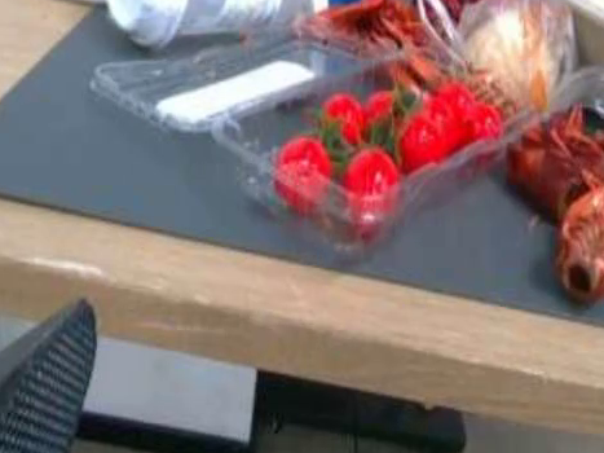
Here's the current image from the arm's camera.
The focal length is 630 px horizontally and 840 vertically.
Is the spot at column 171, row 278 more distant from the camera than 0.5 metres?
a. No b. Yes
a
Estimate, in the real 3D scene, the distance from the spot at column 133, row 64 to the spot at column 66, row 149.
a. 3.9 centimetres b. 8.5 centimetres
b
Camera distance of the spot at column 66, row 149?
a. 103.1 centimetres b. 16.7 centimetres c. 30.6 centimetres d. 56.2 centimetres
c
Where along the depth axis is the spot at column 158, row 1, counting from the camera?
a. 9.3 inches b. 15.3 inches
b
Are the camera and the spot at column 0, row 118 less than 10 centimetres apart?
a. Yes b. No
b
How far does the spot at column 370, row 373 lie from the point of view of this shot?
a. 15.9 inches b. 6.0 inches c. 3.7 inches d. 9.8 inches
d
